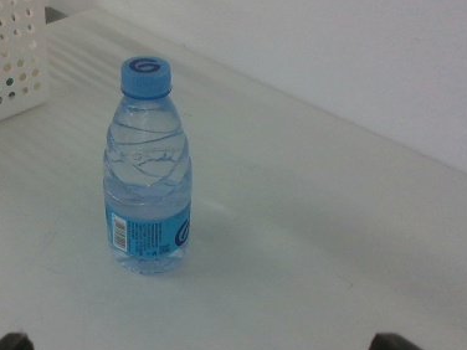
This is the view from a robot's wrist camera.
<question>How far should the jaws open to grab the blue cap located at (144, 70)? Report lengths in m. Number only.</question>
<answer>0.029</answer>
